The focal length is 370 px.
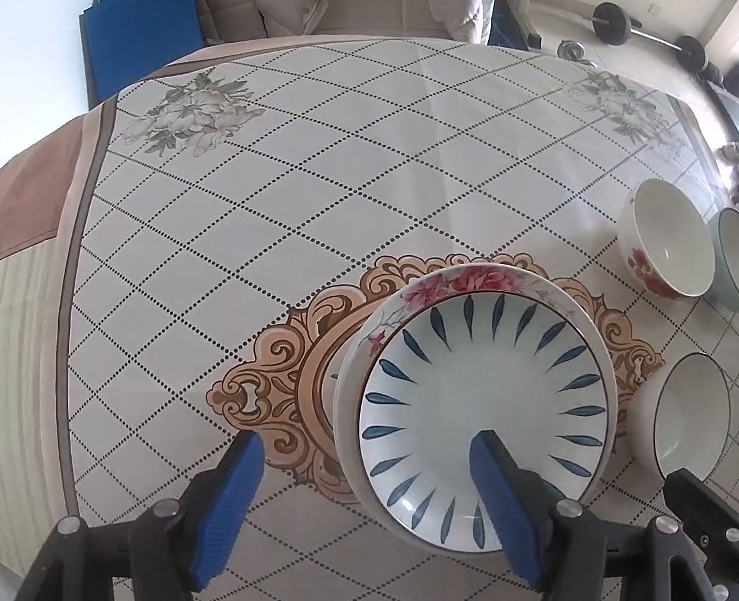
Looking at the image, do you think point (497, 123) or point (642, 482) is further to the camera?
point (497, 123)

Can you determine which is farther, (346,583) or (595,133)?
(595,133)

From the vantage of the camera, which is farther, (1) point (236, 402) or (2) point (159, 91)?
(2) point (159, 91)

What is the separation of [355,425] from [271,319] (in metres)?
0.114

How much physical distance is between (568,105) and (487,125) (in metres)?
0.124

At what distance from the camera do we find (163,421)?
0.853ft

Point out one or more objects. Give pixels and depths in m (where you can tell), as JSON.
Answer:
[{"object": "rose-patterned bowl", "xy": [663, 236], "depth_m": 0.288}, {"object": "black-rimmed white bowl", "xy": [688, 414]}, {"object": "blue mat", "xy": [142, 18]}, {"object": "rose-patterned plate", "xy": [451, 283], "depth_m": 0.237}]

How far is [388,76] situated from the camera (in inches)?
13.39

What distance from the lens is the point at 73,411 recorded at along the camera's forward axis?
264mm

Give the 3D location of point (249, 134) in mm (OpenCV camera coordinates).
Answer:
(-119, -170, 326)

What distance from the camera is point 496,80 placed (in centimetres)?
33.8

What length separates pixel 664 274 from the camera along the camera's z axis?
27.8cm

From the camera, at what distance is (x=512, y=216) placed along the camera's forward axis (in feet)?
0.965

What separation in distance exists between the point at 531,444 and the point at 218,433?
0.789 feet

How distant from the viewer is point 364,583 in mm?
222

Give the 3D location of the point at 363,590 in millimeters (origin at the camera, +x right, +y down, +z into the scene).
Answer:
(-4, 229, 220)

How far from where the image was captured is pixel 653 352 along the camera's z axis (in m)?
0.260

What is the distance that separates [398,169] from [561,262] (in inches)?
6.44
